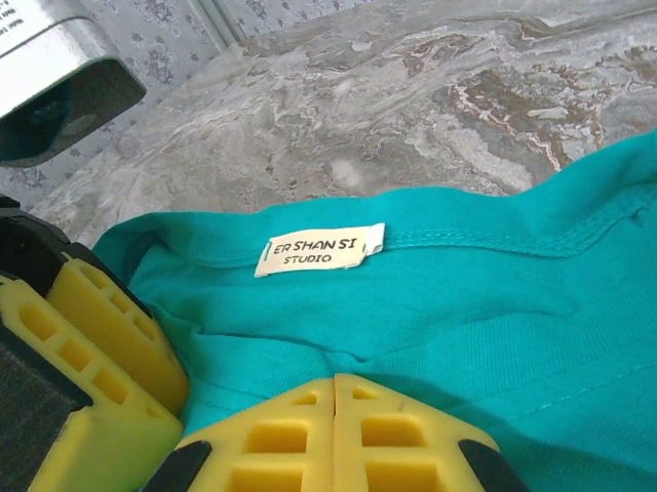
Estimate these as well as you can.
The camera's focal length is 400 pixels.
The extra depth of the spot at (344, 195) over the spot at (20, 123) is 10.1cm.
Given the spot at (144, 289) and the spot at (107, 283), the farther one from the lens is the spot at (144, 289).
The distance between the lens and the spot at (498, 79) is 20.6cm.
